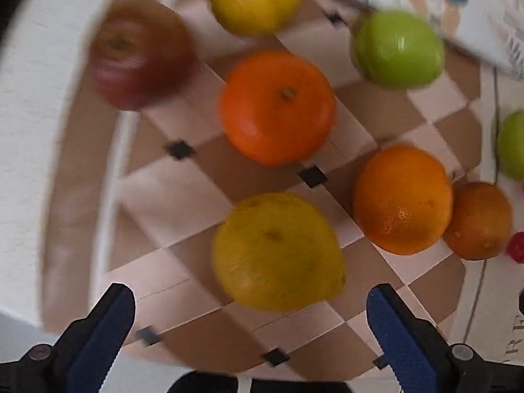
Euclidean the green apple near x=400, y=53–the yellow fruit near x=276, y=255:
5.7 inches.
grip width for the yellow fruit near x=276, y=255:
2.6 inches.
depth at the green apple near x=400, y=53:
6.6 inches.
